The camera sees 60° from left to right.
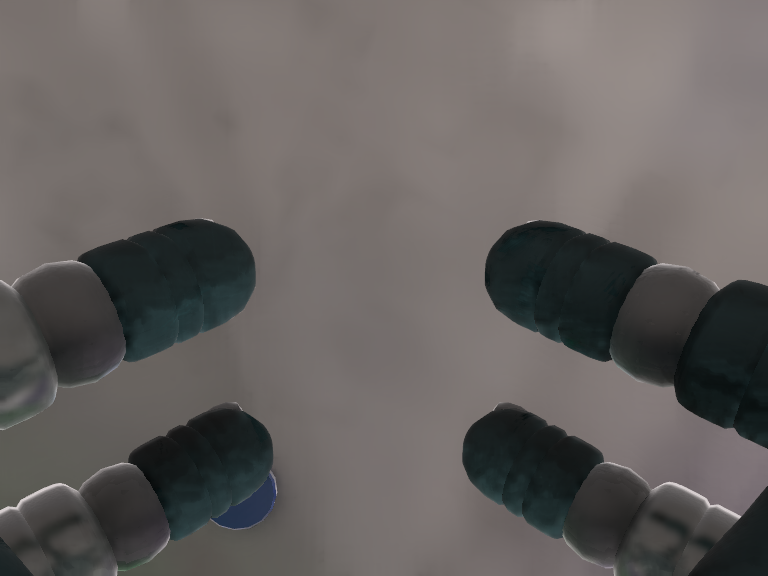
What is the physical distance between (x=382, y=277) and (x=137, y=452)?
89 millimetres

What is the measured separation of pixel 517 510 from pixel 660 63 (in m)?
0.128

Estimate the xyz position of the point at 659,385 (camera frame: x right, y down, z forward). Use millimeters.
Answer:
(35, 13, 86)

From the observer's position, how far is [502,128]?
0.178m

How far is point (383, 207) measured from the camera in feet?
0.588

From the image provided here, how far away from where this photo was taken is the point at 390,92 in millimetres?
176

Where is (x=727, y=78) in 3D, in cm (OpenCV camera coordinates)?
(9.2, -5.6, 17.7)

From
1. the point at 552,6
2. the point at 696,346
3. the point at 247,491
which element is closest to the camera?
the point at 696,346

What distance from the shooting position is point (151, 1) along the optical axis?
0.564 feet

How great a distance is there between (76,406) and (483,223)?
123 mm

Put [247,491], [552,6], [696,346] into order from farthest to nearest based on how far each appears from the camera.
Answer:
[552,6] → [247,491] → [696,346]

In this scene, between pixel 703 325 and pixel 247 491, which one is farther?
pixel 247 491

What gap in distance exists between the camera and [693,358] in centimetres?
7.8

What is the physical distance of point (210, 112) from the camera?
0.175 metres

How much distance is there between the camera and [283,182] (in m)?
0.178

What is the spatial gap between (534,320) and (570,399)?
0.334ft

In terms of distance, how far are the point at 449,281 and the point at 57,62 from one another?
118 mm

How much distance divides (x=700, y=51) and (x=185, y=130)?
0.452 ft

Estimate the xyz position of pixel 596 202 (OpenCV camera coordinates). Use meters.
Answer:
(0.058, -0.023, 0.180)

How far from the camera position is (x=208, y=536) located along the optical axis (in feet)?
0.619

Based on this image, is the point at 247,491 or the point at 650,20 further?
the point at 650,20

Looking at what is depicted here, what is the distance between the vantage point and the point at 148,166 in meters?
0.177
